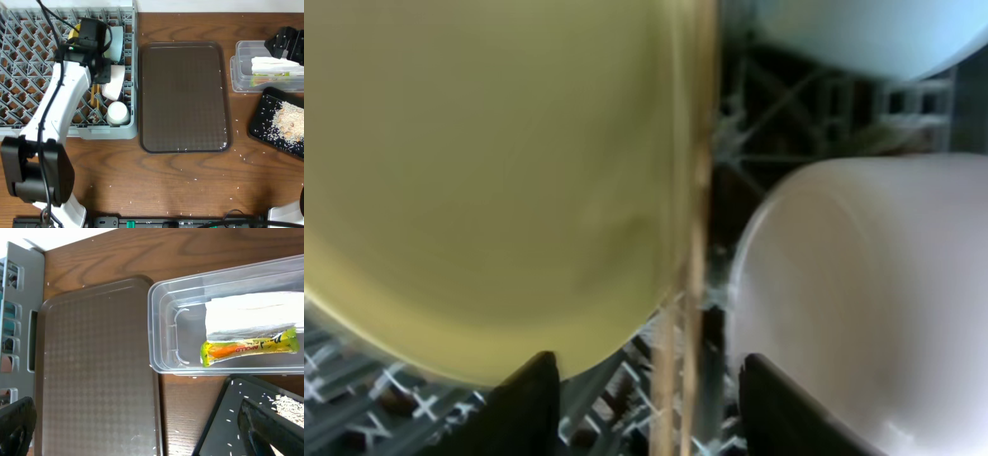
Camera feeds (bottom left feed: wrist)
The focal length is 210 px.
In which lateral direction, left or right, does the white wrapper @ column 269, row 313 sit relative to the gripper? right
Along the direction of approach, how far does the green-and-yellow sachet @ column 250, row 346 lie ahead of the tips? ~0.205 m
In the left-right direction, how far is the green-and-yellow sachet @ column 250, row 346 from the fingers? right: 0.173 m
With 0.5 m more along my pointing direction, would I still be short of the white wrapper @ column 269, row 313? no
